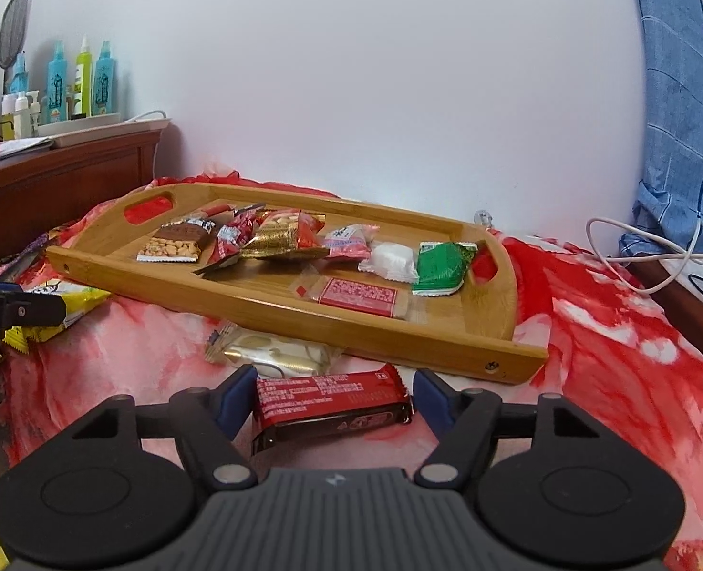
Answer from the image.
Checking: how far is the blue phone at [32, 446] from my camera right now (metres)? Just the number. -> Not in frame.
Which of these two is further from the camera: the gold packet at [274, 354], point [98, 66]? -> point [98, 66]
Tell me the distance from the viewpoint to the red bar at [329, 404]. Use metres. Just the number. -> 0.127
